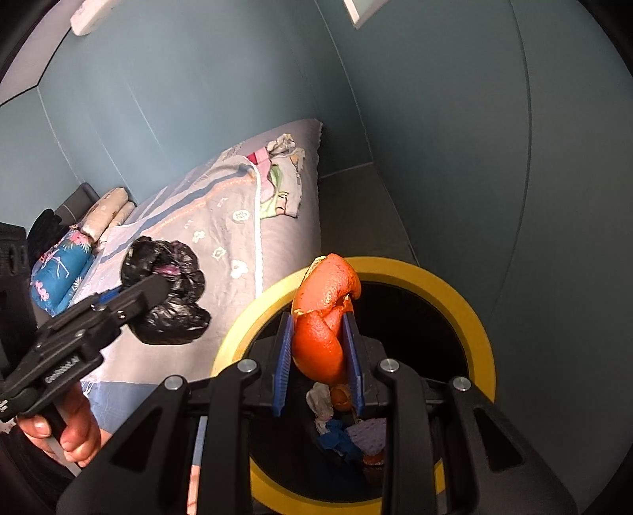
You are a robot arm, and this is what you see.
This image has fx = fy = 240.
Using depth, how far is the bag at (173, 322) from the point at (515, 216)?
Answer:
I'd say 326 millimeters.
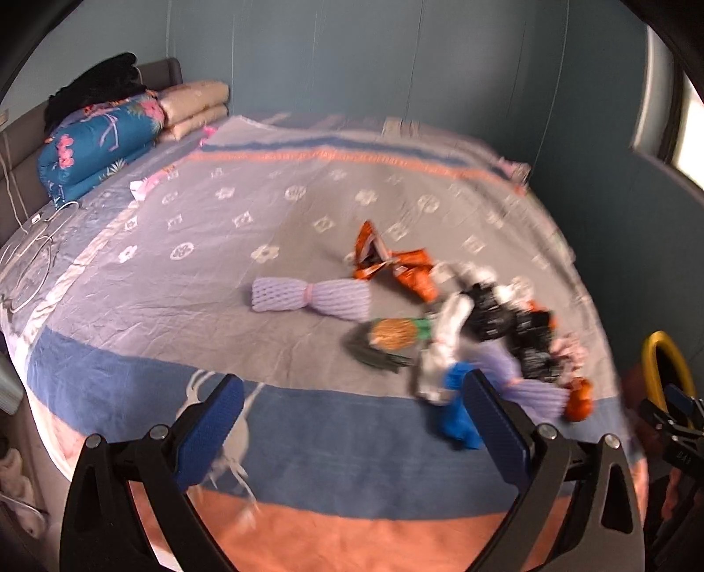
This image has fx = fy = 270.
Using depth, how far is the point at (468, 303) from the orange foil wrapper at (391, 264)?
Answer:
I'd say 118 millimeters.
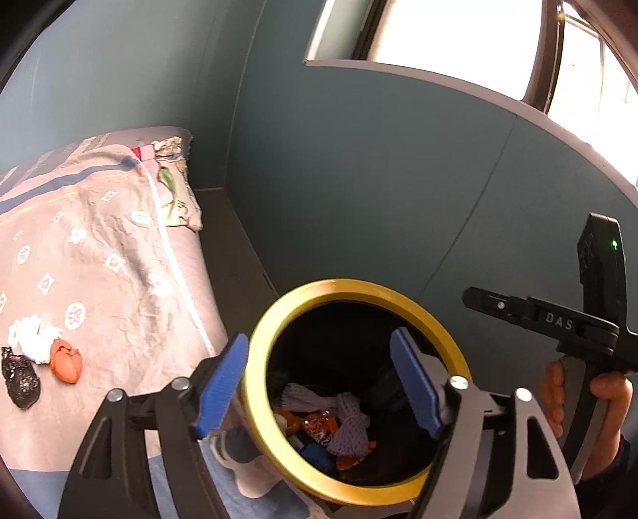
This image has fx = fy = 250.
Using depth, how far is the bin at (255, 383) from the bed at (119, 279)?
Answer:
I'd say 285 millimeters.
